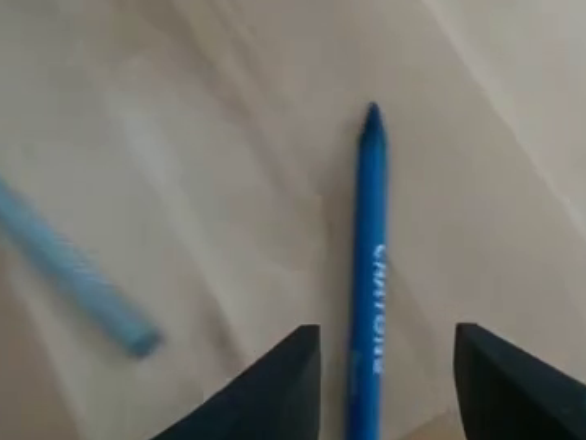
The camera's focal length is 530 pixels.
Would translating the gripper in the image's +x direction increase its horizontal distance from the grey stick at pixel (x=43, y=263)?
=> Yes
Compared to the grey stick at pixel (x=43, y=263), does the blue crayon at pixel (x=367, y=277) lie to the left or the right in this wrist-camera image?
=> Right
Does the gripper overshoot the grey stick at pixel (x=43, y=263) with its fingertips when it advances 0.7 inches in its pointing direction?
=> No
